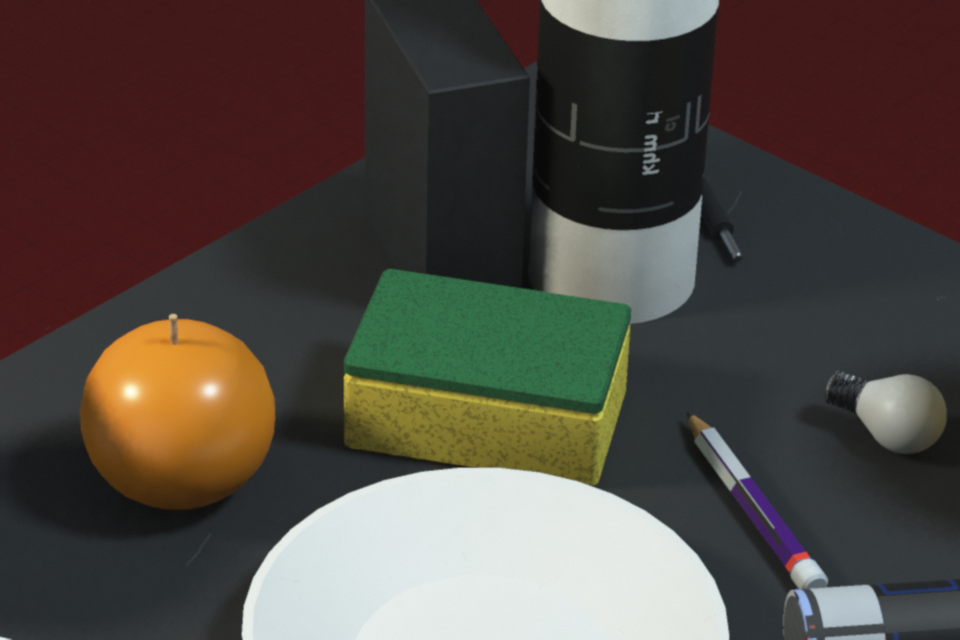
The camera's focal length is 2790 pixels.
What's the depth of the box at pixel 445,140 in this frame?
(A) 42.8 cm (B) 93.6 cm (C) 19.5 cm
(B) 93.6 cm
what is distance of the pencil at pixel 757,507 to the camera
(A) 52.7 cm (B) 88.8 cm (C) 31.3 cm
(B) 88.8 cm
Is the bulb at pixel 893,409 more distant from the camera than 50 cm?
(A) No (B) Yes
(B) Yes
